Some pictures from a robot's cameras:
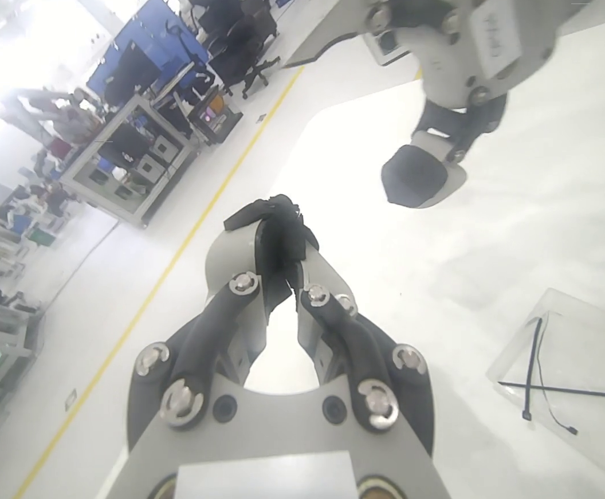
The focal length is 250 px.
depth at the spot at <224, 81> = 3.29 m
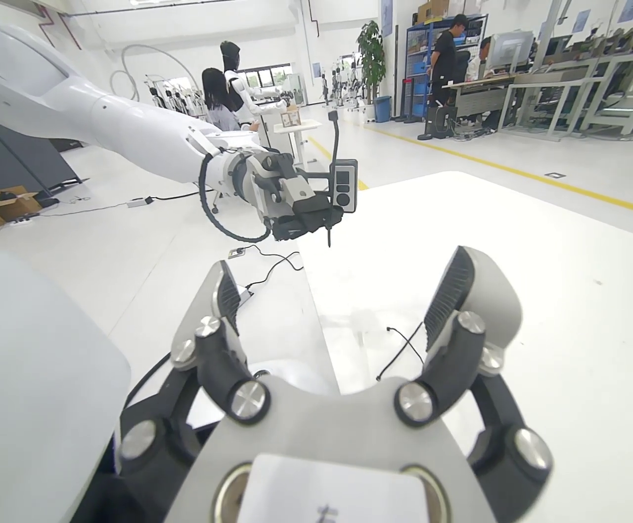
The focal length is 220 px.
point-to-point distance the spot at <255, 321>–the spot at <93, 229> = 2.71 m
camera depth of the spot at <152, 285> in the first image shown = 2.10 m
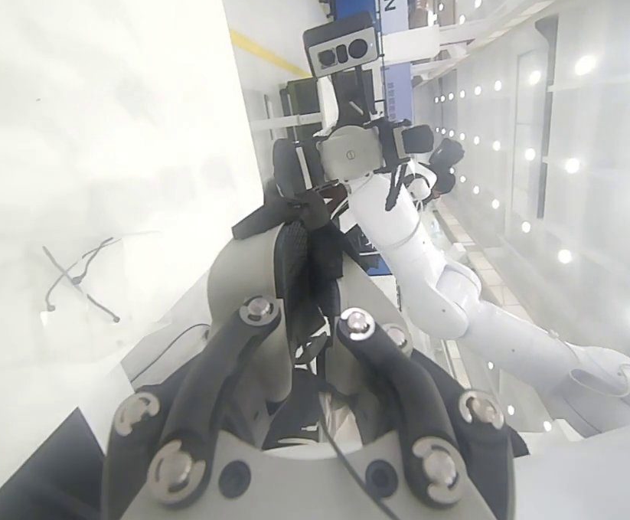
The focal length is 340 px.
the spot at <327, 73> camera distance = 0.31 m
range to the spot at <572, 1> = 4.74 m
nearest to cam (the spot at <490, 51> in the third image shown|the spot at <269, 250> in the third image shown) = The spot at <269, 250> in the third image shown
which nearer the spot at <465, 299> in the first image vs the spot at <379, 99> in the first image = The spot at <465, 299> in the first image
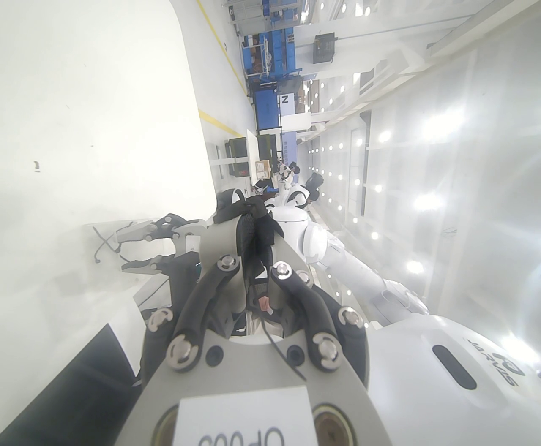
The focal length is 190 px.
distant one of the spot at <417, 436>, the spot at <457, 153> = The spot at <457, 153>
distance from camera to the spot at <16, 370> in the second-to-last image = 0.24 m
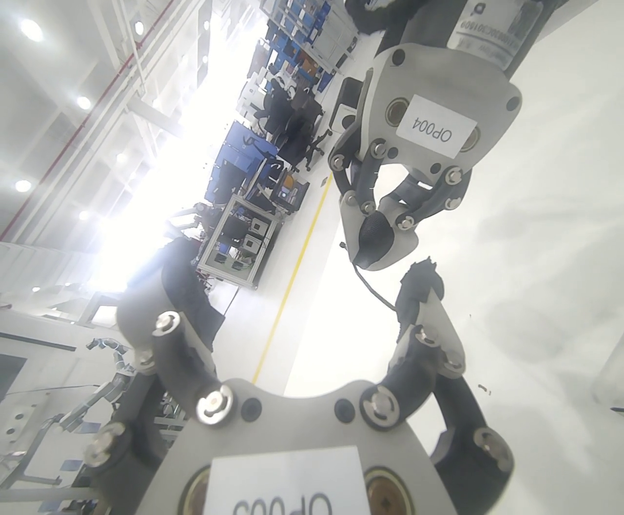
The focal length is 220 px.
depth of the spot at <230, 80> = 5.61 m
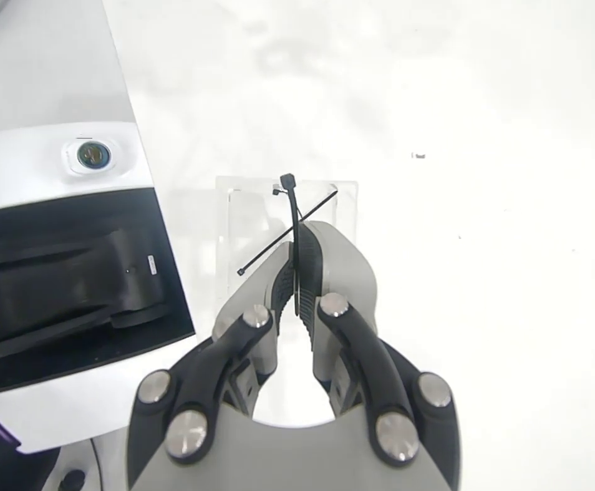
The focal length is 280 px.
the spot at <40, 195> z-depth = 0.46 m
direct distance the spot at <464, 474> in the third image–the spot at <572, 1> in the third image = 7.14 m
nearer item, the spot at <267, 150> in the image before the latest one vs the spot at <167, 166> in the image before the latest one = The spot at <267, 150> in the image before the latest one
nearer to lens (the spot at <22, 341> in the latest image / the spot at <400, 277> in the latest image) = The spot at <400, 277> in the latest image
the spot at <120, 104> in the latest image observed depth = 0.80 m
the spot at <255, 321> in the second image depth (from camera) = 1.18 m
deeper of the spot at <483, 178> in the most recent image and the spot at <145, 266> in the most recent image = The spot at <145, 266> in the most recent image
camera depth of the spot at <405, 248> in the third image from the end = 4.76 m
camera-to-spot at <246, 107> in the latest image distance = 0.21 m
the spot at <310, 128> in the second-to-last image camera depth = 3.60 m
